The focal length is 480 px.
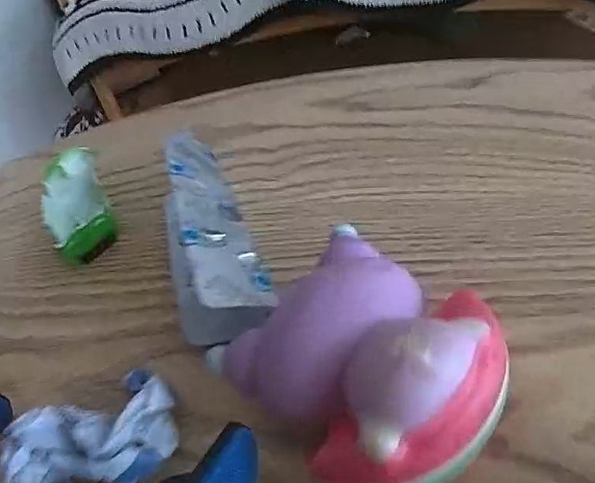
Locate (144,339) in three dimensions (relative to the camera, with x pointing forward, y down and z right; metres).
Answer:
(0.183, 0.036, -0.063)

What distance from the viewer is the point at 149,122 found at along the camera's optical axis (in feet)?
1.037

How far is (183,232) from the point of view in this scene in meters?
0.171

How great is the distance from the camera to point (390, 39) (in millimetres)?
1290

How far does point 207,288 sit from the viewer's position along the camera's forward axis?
15.1 centimetres

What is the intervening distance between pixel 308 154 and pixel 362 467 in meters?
0.159

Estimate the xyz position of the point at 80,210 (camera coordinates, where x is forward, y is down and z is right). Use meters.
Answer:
(0.230, -0.018, -0.114)

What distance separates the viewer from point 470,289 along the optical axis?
0.149 m

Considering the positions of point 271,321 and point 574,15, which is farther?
point 574,15

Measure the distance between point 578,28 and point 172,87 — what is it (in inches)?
50.37

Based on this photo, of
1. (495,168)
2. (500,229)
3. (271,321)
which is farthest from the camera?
(495,168)

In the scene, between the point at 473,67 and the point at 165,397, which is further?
the point at 473,67

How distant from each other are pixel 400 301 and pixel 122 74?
42.11 inches

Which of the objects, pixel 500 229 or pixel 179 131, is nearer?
pixel 500 229

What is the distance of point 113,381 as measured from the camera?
0.574 feet

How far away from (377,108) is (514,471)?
185mm

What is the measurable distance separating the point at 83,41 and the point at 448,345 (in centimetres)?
108.9

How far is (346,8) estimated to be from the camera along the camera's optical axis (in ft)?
2.504

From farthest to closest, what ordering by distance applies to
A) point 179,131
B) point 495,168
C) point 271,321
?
point 179,131 > point 495,168 > point 271,321

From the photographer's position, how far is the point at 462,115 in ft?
0.702

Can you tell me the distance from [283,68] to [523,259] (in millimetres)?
1316

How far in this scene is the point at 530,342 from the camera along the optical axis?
0.129m

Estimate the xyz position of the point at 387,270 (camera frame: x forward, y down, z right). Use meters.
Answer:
(0.125, 0.008, 0.024)
